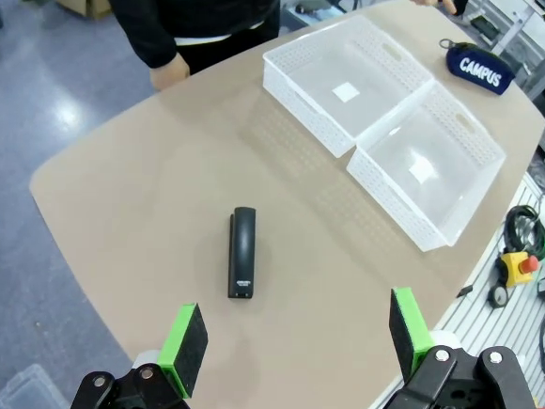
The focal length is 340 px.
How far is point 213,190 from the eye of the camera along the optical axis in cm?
50.1

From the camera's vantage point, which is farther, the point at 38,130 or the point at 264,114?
the point at 38,130

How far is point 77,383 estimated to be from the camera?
1.046 m

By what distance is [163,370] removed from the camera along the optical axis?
98 mm

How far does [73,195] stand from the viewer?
17.79 inches

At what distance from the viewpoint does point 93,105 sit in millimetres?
1559

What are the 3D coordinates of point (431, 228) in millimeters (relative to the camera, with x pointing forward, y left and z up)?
(466, -236, -34)

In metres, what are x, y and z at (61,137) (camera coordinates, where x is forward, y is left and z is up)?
(1.454, 1.051, 0.337)

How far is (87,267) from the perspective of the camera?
0.417 m

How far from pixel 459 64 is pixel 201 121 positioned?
660mm

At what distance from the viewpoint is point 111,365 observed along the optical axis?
1.114m

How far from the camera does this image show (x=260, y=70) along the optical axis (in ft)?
2.021

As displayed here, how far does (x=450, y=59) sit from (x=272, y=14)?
1.532 ft

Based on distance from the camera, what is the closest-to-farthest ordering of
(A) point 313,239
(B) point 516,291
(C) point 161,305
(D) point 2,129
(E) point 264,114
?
1. (C) point 161,305
2. (A) point 313,239
3. (E) point 264,114
4. (B) point 516,291
5. (D) point 2,129

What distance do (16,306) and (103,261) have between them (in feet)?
3.727

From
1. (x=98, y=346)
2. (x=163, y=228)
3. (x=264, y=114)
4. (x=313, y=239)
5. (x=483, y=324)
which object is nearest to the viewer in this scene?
(x=163, y=228)

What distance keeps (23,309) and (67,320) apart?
217 mm

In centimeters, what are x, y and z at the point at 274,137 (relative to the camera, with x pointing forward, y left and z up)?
(56.0, -0.4, 11.1)

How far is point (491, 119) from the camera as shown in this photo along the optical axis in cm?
72.1

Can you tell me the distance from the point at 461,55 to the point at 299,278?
0.692m

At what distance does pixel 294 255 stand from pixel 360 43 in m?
0.502

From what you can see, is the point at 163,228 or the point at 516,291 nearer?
the point at 163,228

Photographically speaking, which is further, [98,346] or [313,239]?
[98,346]
